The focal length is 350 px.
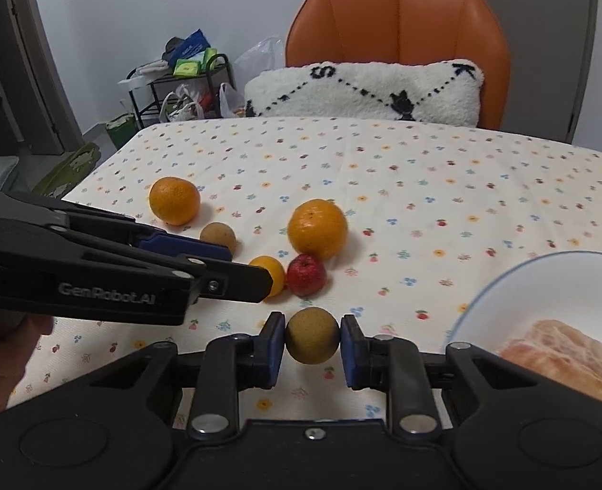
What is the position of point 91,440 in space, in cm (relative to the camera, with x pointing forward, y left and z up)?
(4.6, 3.6, -3.4)

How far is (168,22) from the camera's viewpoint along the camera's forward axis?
5.570 feet

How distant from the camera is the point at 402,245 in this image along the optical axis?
0.239m

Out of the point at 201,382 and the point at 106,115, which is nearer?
the point at 201,382

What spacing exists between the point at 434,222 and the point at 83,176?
2376mm

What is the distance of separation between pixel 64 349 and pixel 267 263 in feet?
0.540

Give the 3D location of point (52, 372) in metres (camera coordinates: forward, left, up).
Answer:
(0.193, 0.176, -0.090)

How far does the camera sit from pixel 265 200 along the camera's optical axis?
29.6cm

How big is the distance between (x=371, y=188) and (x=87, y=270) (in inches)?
9.32

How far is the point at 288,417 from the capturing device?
6.49 inches

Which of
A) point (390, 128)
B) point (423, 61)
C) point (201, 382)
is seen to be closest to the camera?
point (201, 382)

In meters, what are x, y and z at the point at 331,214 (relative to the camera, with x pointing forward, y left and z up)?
(0.224, -0.019, 0.019)

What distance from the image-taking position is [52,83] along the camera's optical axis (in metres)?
1.983

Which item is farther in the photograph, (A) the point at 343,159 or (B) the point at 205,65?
(B) the point at 205,65

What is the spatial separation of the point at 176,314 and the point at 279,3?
6.017 feet

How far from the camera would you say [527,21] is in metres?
1.131

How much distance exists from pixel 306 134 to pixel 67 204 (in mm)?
263

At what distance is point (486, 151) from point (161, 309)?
32.7cm

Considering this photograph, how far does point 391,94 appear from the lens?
633 millimetres

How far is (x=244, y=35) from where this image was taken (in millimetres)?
1656

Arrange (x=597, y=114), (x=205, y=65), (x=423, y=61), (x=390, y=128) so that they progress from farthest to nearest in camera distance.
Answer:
(x=205, y=65), (x=597, y=114), (x=423, y=61), (x=390, y=128)

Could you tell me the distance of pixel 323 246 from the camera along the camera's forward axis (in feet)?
0.730
